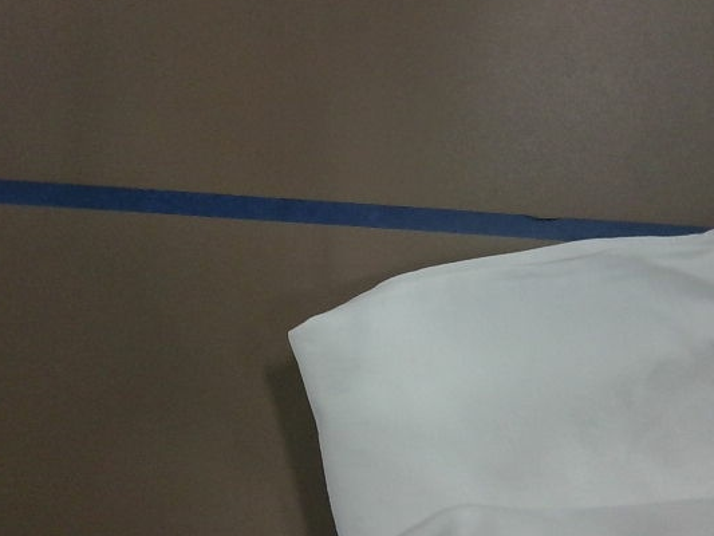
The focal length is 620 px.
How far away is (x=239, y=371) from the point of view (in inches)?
9.62

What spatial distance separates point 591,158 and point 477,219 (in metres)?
0.059

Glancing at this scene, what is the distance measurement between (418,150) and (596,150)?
7.8 centimetres

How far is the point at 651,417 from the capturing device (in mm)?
240

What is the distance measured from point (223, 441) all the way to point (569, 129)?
0.196 metres

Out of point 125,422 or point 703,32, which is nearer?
point 125,422

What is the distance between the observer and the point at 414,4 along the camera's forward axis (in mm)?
283

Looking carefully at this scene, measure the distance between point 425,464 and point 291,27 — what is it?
19.3 cm

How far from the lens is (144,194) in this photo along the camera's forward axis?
256mm

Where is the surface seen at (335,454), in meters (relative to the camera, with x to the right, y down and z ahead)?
(-0.008, 0.069, 0.230)

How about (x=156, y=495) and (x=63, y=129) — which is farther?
(x=63, y=129)

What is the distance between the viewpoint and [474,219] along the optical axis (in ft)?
0.860

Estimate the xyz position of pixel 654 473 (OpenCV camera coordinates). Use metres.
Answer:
(0.112, 0.078, 0.235)

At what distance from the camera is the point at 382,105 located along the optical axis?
0.892 ft

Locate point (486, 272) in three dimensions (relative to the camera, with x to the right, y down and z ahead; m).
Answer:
(0.052, 0.002, 0.250)

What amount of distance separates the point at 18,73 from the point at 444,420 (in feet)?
0.751

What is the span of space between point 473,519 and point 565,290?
0.095 meters

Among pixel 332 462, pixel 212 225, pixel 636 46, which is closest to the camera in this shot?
pixel 332 462

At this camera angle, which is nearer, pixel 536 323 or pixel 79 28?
pixel 536 323

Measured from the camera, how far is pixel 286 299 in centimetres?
25.1

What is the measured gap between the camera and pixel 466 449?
0.758 ft

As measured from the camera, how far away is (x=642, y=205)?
0.880ft

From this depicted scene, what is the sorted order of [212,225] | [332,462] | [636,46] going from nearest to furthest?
[332,462] → [212,225] → [636,46]
